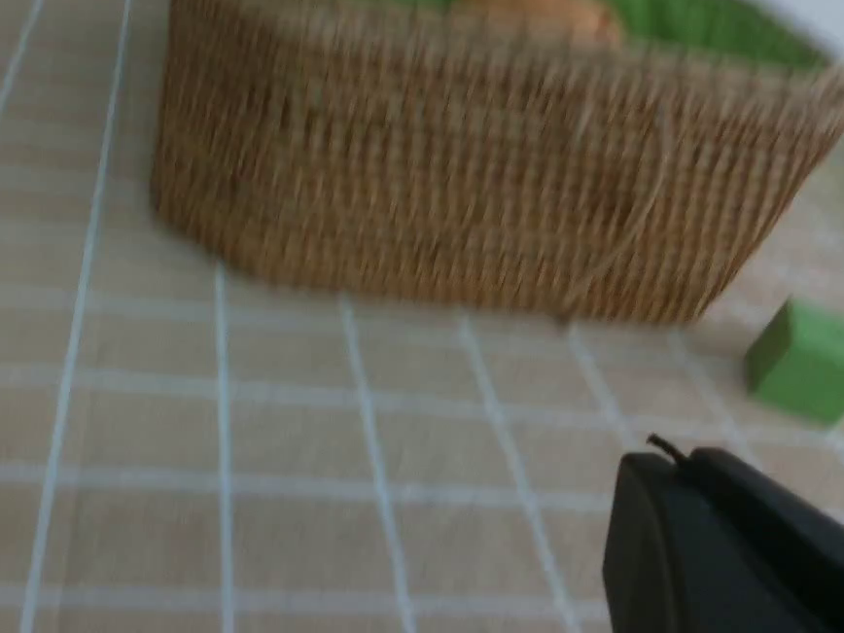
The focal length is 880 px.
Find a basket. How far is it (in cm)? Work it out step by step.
Location: (483, 177)
Edge pixels: (162, 89), (775, 222)
Apparent span = √((775 - 162)² + (222 - 89)²) = 627 px
Real span ≈ 24.0 cm
Distance = focal length × real span / apparent span = 880 × 24.0 / 627 = 33.7 cm
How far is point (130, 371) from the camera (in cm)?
26.0
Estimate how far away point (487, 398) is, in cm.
29.3
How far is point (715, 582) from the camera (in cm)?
8.7
